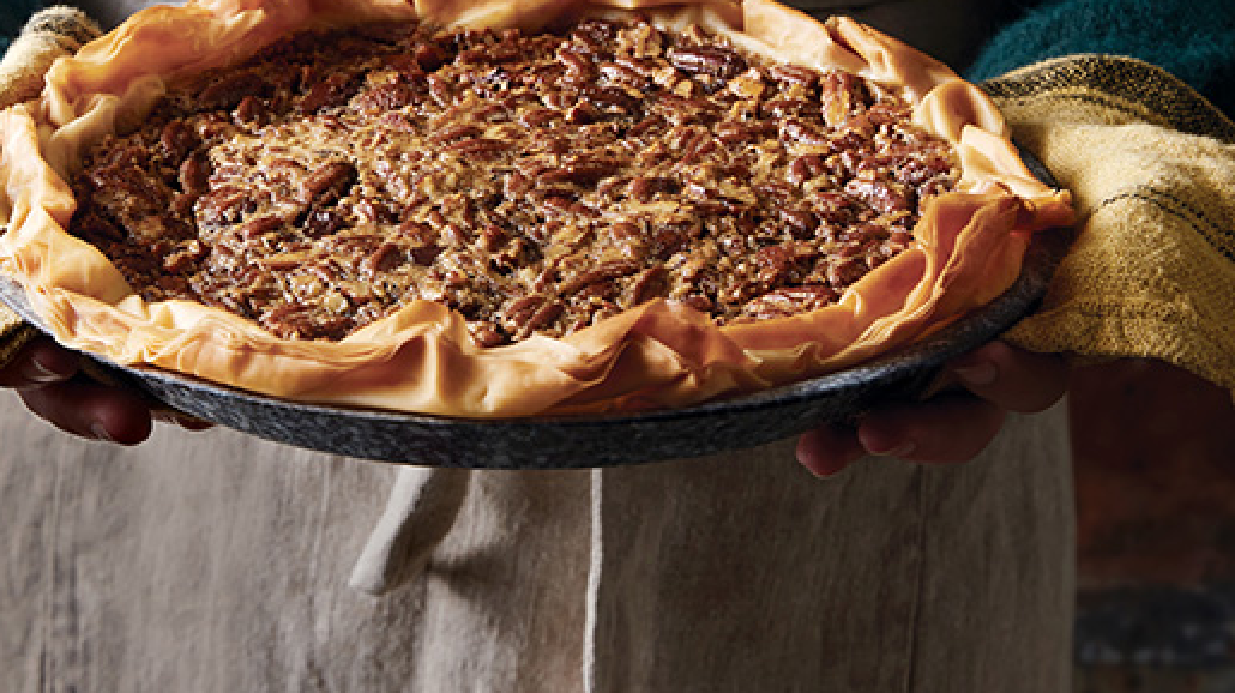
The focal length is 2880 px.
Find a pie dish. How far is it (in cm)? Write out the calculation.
Pixel: (519, 137)
Edge pixels: (1, 185), (1065, 205)
Size in the image = √((1065 - 1)² + (205 - 185)²) = 1064 px
Physical size ≈ 27.9 cm
Distance from the camera = focal length × physical size / size in the image = 2880 × 27.9 / 1064 = 75.5 cm
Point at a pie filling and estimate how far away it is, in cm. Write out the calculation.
Pixel: (509, 183)
Edge pixels: (77, 190), (955, 169)
Size in the image = √((955 - 77)² + (190 - 169)²) = 878 px
Physical size ≈ 23.2 cm
Distance from the camera = focal length × physical size / size in the image = 2880 × 23.2 / 878 = 76.1 cm
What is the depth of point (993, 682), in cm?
88.6
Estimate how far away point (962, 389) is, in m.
0.73
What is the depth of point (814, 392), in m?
0.66
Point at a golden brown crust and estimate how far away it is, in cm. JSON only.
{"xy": [428, 327], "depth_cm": 65.7}
